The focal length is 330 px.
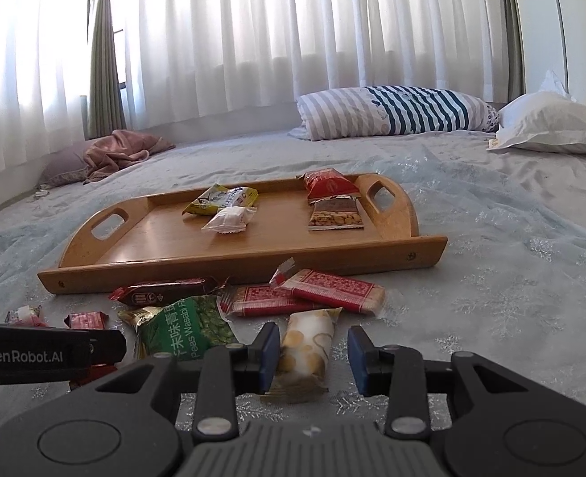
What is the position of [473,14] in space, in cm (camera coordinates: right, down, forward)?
(99.7, -129.5, 136.8)

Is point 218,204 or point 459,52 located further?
point 459,52

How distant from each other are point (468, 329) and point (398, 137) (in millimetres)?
1117

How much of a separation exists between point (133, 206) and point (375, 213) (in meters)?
0.33

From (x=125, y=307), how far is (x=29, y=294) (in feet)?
0.49

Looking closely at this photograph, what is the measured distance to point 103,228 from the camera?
0.40 m

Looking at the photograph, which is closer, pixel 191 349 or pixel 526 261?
pixel 191 349

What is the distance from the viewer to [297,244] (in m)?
0.31

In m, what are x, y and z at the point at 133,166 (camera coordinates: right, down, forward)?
(-0.565, -0.254, 1.065)

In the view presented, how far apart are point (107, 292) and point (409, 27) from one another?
6.093 feet

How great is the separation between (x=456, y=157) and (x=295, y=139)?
2.309ft

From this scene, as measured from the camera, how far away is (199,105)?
5.422ft

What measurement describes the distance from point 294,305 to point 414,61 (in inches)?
70.00

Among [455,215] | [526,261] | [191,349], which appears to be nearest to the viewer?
[191,349]

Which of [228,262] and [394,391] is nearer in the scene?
[394,391]

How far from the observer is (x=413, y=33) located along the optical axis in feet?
4.86

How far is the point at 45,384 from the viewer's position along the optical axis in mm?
151

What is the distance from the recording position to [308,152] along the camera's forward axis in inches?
36.65

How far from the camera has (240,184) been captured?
483mm

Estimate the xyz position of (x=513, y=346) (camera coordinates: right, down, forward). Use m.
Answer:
(0.123, 0.060, 0.149)

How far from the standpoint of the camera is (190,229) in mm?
370

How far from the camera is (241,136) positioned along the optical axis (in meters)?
1.65

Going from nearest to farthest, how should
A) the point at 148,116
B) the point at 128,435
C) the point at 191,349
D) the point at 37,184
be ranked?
the point at 128,435, the point at 191,349, the point at 37,184, the point at 148,116
